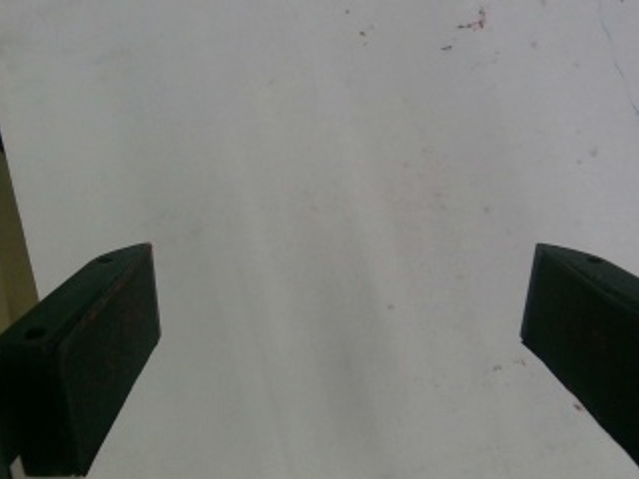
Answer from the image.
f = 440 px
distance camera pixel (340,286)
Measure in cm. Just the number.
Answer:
20.7
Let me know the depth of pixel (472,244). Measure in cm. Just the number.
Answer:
20.8
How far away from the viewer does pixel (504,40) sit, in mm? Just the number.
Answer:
213
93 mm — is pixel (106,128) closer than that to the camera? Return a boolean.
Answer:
false
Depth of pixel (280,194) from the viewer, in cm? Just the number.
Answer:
20.9
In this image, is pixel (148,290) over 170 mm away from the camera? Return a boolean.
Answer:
false
